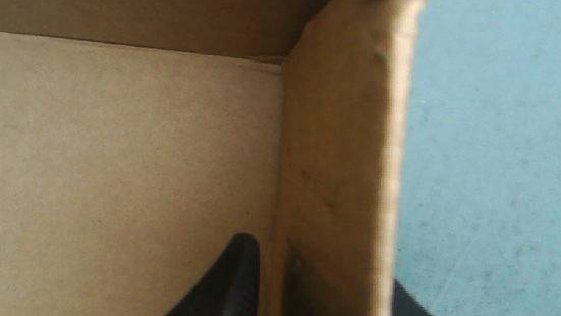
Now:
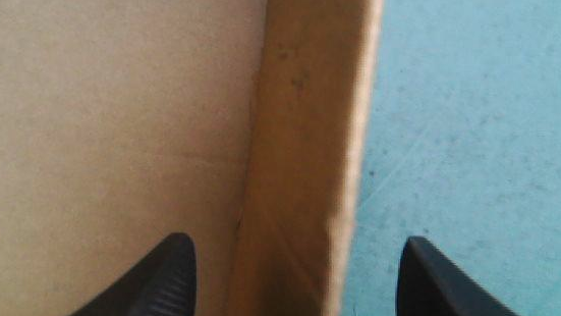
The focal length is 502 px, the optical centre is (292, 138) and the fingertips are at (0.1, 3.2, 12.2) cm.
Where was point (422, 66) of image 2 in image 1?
[442, 197]
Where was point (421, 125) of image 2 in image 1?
[450, 263]
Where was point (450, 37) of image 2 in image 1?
[470, 164]
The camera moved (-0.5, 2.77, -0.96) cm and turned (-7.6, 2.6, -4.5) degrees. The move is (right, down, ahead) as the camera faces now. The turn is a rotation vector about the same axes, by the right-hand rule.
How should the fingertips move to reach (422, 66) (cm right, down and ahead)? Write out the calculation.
In image 1: (442, 197)
Lens distortion: small
With the camera's turn undone = (442, 197) rotated by (7.6, -2.6, 4.5) degrees = (414, 140)
Shift in y = 140 - 66 = 74 px
Pixels from centre = 140 - 138 = 2 px
Depth = (focal length * move down - pixels from centre * move ahead) / shift = (502 * 2.77 - 2 * (-0.96)) / 74 = (1390.54 - (-1.92)) / 74 = 1392.46 / 74 = 18.8 cm
Right of the camera = (x - centre x) * depth / focal length = (422 - 292) * 18.8 / 502 = 4.9 cm
Down from the camera = (y - centre y) * depth / focal length = (66 - 138) * 18.8 / 502 = -2.7 cm
Offset = (right, down, depth) - fingertips = (4.9, -2.7, 18.8) - (0.1, 3.2, 12.2) = (4.8, -5.9, 6.6) cm
If I closed now, would that point be between the fingertips? no
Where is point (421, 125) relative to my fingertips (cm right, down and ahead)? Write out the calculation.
In image 1: (450, 263)
Lens distortion: small
With the camera's turn undone = (450, 263) rotated by (7.6, -2.6, 4.5) degrees = (414, 204)
Shift in y = 204 - 125 = 79 px
Pixels from centre = 204 - 138 = 66 px
Depth = (focal length * move down - pixels from centre * move ahead) / shift = (502 * 2.77 - 66 * (-0.96)) / 79 = (1390.54 - (-63.36)) / 79 = 1453.9 / 79 = 18.4 cm
Right of the camera = (x - centre x) * depth / focal length = (421 - 292) * 18.4 / 502 = 4.7 cm
Down from the camera = (y - centre y) * depth / focal length = (125 - 138) * 18.4 / 502 = -0.5 cm
Offset = (right, down, depth) - fingertips = (4.7, -0.5, 18.4) - (0.1, 3.2, 12.2) = (4.6, -3.7, 6.2) cm
If I closed now, would that point be between the fingertips? no
